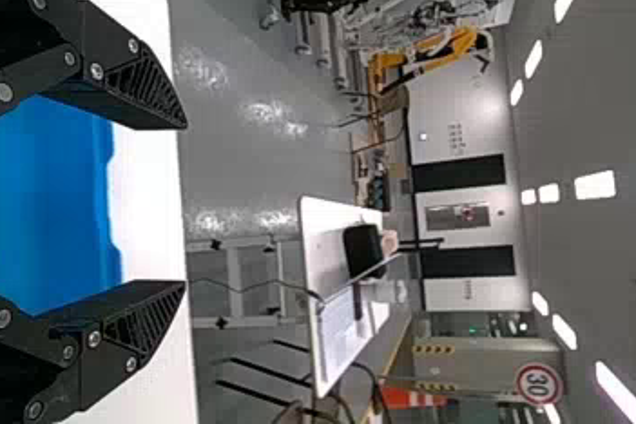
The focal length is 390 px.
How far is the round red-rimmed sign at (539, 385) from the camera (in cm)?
395.2
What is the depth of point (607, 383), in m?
4.601
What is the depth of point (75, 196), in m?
0.344
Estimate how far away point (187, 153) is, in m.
1.854
